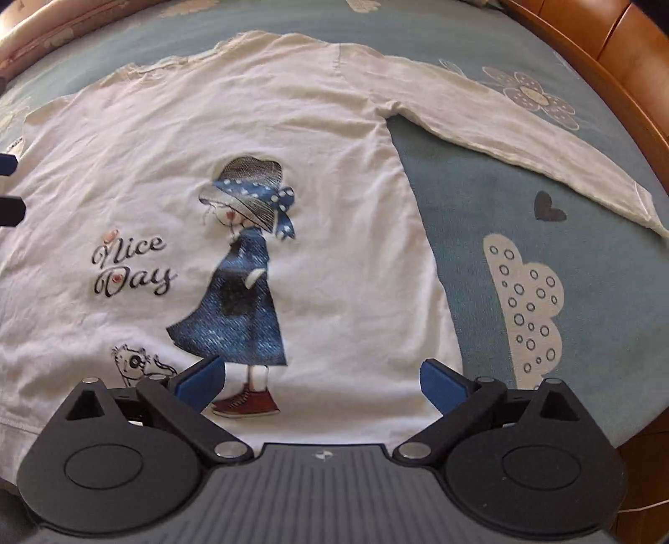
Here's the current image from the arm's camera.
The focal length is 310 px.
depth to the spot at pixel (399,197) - 22.2cm
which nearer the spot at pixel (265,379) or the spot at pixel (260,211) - the spot at pixel (265,379)
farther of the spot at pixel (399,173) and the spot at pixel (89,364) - the spot at pixel (399,173)
